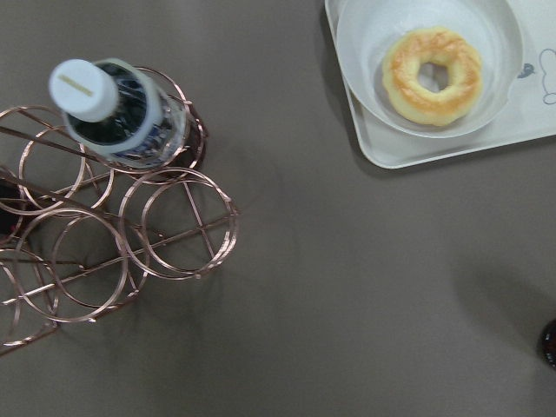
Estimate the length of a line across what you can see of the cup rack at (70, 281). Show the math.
Real size ≈ 21.7 cm
Opposite edges: (56, 111), (126, 303)
Size in pixels = sqrt((126 - 56)^2 + (303 - 111)^2) = 204 px
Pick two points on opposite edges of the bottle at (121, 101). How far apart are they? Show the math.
Real size ≈ 5.8 cm
Opposite edges: (91, 149), (141, 71)
Size in pixels = sqrt((141 - 91)^2 + (149 - 71)^2) = 93 px
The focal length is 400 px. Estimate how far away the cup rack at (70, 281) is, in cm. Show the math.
Distance from the camera = focal length * real size / size in pixels = 400 * 21.7 / 204 = 42.5 cm
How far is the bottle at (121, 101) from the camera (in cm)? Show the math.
Distance from the camera = focal length * real size / size in pixels = 400 * 5.8 / 93 = 24.9 cm
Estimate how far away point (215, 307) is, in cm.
42.0
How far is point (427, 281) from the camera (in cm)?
42.7
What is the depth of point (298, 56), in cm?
44.3
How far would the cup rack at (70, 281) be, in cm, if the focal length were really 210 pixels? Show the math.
Distance from the camera = focal length * real size / size in pixels = 210 * 21.7 / 204 = 22.3 cm
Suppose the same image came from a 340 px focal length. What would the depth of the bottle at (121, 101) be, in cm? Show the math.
Distance from the camera = focal length * real size / size in pixels = 340 * 5.8 / 93 = 21.2 cm
